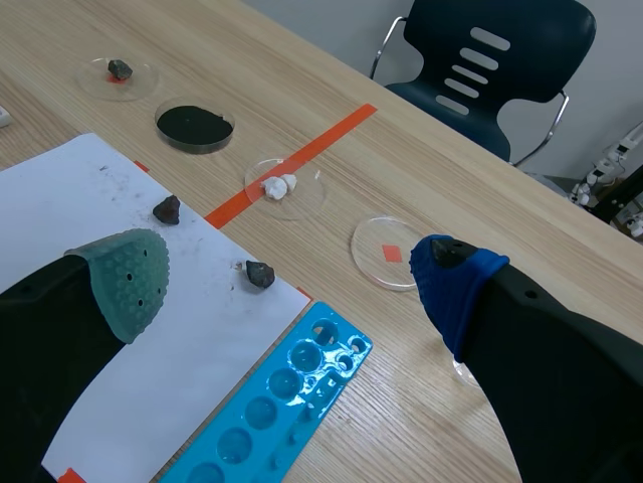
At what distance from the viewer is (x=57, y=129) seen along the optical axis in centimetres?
41.2

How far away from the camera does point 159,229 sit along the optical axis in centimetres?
36.9

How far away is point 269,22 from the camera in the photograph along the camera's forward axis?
2.152ft

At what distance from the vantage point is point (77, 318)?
88 mm

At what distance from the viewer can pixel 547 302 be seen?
80mm

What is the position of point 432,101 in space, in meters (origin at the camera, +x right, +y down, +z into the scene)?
(0.324, -0.427, 1.212)

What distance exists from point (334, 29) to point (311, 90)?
933 millimetres

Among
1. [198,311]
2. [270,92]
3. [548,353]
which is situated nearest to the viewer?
[548,353]

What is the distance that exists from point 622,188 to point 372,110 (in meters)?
1.563

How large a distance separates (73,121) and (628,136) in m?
1.797

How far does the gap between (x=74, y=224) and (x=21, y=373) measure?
12.79 inches

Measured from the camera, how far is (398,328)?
0.371m

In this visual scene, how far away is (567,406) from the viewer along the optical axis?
0.072 metres

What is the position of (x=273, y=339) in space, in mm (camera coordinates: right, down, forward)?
(-46, 85, 333)

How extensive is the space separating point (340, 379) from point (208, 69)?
18.22 inches

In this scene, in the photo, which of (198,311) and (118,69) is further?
(118,69)

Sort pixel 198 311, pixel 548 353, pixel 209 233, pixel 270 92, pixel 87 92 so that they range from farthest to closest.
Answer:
pixel 270 92, pixel 87 92, pixel 209 233, pixel 198 311, pixel 548 353

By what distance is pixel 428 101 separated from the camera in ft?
3.955

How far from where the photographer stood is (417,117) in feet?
1.957

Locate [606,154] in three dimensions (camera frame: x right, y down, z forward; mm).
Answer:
(1134, -346, 1580)

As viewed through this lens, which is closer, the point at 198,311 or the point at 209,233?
the point at 198,311

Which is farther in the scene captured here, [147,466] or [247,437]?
[147,466]

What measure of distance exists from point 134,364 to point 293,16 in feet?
4.432
